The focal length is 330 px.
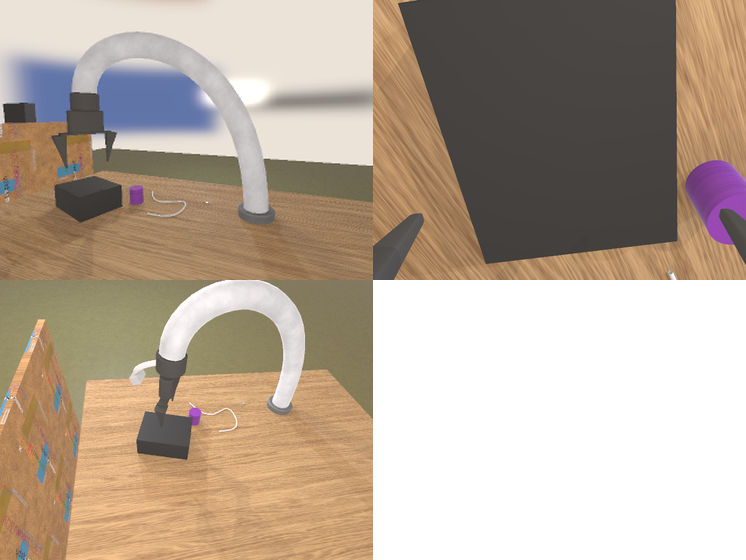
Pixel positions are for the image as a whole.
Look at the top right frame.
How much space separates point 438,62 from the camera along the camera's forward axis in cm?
15.3

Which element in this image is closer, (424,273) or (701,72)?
(701,72)

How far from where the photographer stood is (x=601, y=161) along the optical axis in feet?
0.570

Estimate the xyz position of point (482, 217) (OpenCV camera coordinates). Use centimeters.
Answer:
(-4.3, 4.4, 19.1)

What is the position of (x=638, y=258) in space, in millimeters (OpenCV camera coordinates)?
(68, 102, 286)

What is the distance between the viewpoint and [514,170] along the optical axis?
17.7cm

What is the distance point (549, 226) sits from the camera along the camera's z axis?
0.632 ft

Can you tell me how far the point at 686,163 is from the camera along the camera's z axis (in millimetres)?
246

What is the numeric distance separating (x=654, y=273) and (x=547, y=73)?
0.729 feet

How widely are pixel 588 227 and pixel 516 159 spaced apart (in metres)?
0.059

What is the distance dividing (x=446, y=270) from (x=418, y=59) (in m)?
0.209

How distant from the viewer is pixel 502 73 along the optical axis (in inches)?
6.11

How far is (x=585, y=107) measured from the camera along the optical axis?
6.35 inches

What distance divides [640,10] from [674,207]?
4.24 inches

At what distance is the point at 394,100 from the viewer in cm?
22.9
